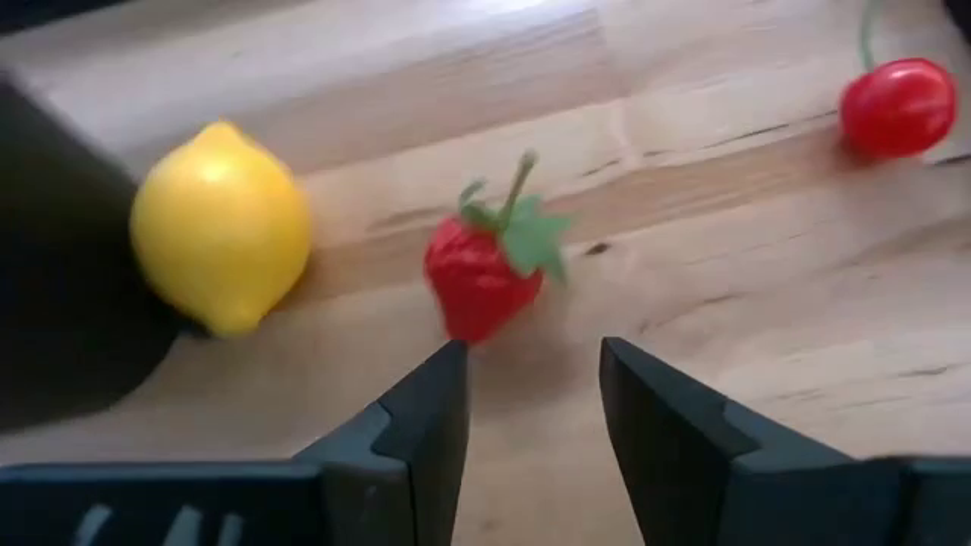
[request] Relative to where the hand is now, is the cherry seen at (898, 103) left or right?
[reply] Right.
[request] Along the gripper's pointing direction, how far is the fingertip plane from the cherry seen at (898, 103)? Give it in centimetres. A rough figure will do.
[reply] Roughly 4 centimetres.
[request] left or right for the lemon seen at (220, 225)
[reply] Left.
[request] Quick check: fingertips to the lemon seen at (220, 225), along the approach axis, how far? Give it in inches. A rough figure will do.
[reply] Roughly 1 inch.
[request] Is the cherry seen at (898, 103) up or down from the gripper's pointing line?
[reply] Move up.
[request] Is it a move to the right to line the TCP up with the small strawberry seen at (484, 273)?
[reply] Nope.
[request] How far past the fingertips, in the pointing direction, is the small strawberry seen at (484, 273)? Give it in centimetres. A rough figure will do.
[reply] Roughly 2 centimetres.
